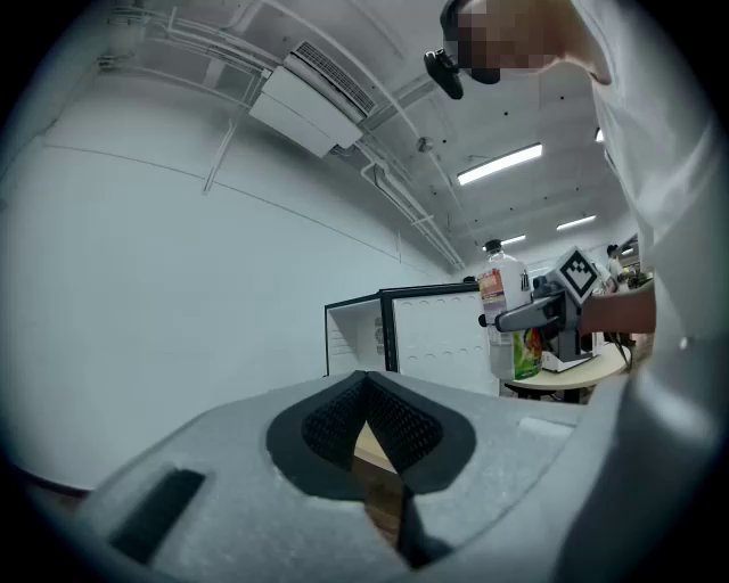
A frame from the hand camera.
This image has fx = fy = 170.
deeper object, the spot at (333, 203) vs the spot at (301, 219):
the spot at (333, 203)
the spot at (392, 256) depth (from camera):
2.7 m
proximity winner the spot at (391, 131) vs the spot at (398, 369):
the spot at (398, 369)
camera depth of the spot at (376, 314):
0.9 m
range the spot at (399, 229) to the spot at (392, 256):
0.7 m
depth at the spot at (399, 229):
3.1 m
d(the spot at (391, 131), the spot at (376, 314)):
2.7 m
